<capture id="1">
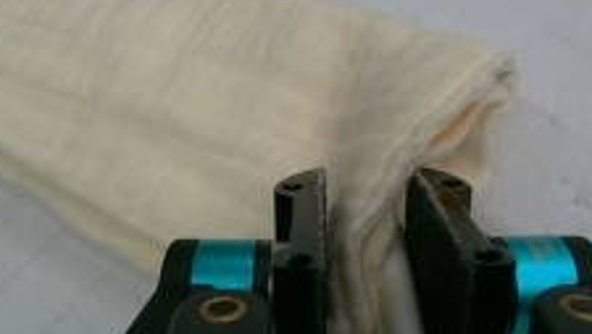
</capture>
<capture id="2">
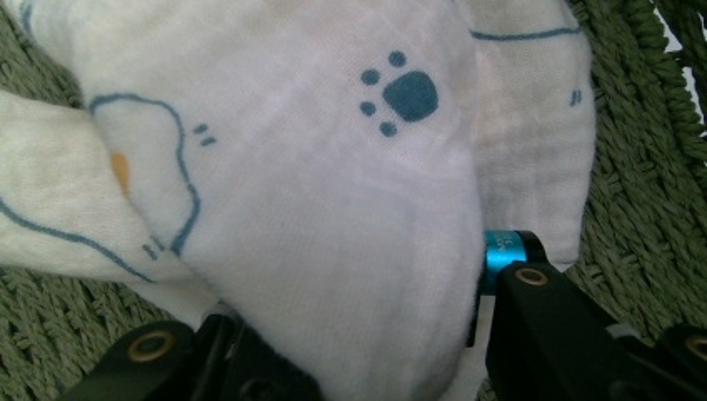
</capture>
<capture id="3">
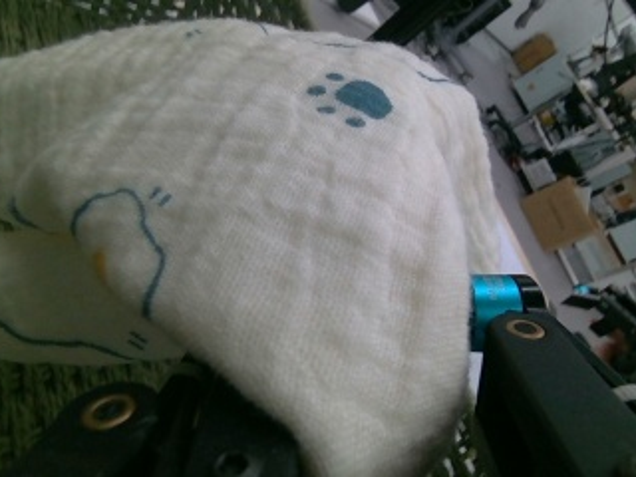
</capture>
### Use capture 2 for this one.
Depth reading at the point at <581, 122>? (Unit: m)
0.091 meters.

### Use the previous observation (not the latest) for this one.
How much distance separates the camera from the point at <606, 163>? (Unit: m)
0.107 meters from the camera.

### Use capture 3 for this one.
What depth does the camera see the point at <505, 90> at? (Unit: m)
4.226 meters.

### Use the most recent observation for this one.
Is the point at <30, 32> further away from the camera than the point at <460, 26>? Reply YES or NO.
NO

